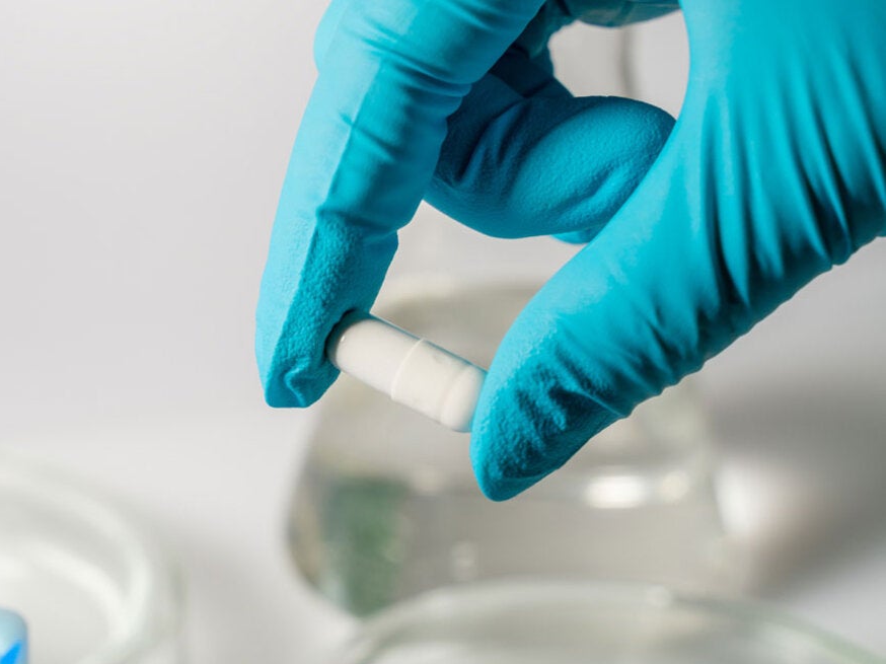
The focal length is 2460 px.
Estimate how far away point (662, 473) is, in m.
0.436
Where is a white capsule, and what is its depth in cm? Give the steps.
Position in the image: (409, 369)
Edge pixels: (334, 332), (474, 403)
Size in the image = √((474 - 334)² + (403 - 332)²) = 157 px
Real size ≈ 1.9 cm
Depth = focal length × real size / size in the image = 2460 × 1.9 / 157 = 29.8 cm
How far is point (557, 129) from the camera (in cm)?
31.5
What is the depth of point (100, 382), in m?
0.499
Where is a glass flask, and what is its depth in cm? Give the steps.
Position in the image: (440, 516)
Edge pixels: (302, 468), (717, 503)
Size in the image = √((717 - 302)² + (503 - 468)²) = 416 px
Real size ≈ 7.4 cm
Depth = focal length × real size / size in the image = 2460 × 7.4 / 416 = 43.8 cm
